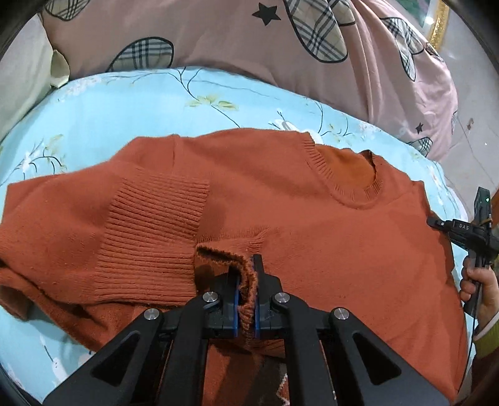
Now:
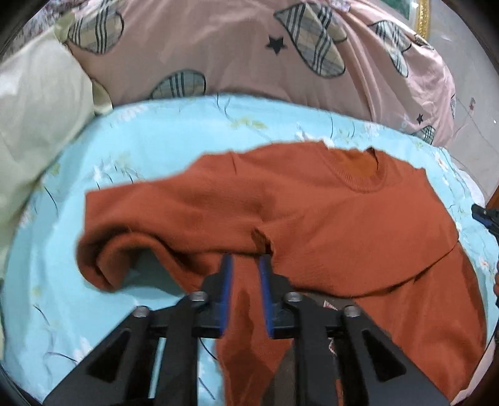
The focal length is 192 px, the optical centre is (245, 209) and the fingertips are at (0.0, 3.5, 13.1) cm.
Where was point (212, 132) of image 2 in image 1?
[163, 110]
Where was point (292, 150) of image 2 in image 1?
[264, 141]
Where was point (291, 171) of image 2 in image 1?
[261, 170]
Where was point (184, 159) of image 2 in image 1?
[116, 145]
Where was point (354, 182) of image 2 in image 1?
[343, 193]
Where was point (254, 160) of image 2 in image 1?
[206, 149]
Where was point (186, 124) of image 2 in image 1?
[136, 100]
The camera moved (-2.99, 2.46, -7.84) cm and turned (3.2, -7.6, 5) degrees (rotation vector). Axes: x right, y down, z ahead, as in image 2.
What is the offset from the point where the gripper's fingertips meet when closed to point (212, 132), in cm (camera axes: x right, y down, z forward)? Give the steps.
Same point in image 1: (163, 110)
Lens distortion: too large to triangulate
Estimated depth ≈ 29.3 cm
Right of the camera ≈ -5.4 cm
Down from the camera ≈ -12.6 cm
Offset = (right, down, depth) - fingertips = (-5.4, -12.6, 29.3) - (0.0, 3.5, 13.1) = (-5.4, -16.1, 16.2) cm
Between the fingers? no
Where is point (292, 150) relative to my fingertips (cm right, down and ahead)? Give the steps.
Same point in image 1: (264, 141)
Lens distortion: small
With the camera's turn undone = (264, 141) rotated by (-3.2, 7.6, -5) degrees = (284, 149)
Shift in x = 284 - 292 = -8 px, too small to triangulate
Estimated depth ≈ 27.7 cm
Right of the camera ≈ 7.2 cm
Down from the camera ≈ -8.9 cm
Offset = (right, down, depth) - fingertips = (7.2, -8.9, 27.7) - (0.0, 3.5, 13.1) = (7.2, -12.4, 14.6) cm
Between the fingers? no
